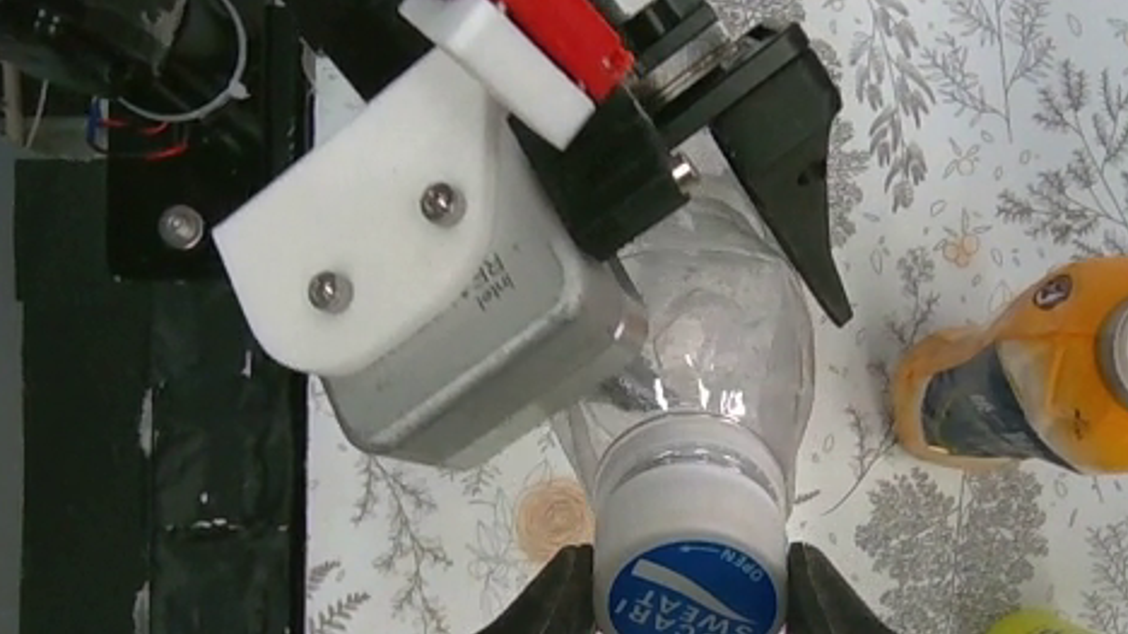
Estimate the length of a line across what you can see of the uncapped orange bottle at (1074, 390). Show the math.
Real span ≈ 6.1 cm
Edge pixels: (1074, 263), (1074, 468)
Span in pixels = 468 − 263 = 205 px
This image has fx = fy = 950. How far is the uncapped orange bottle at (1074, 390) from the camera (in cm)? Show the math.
Depth = focal length × real span ÷ span in pixels = 950 × 6.1 ÷ 205 = 28.3 cm
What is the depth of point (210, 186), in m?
0.424
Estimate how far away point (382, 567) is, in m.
0.428
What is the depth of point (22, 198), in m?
0.425
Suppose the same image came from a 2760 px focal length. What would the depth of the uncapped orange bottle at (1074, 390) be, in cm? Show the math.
Depth = focal length × real span ÷ span in pixels = 2760 × 6.1 ÷ 205 = 82.1 cm
